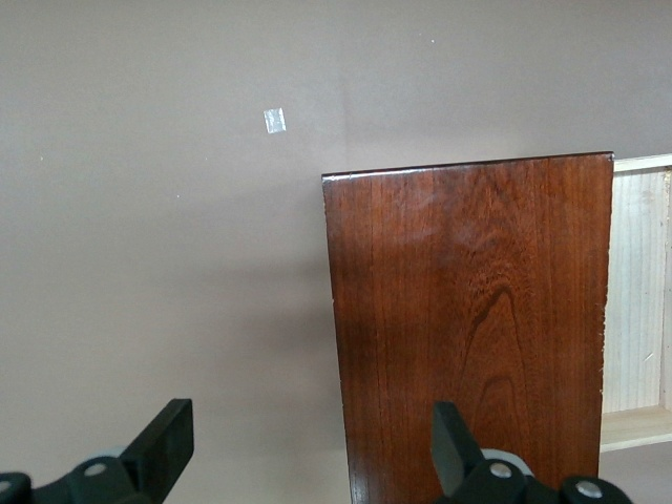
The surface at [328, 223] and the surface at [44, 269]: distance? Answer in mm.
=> 457mm
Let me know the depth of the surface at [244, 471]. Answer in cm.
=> 63.6cm
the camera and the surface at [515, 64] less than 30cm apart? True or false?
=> False
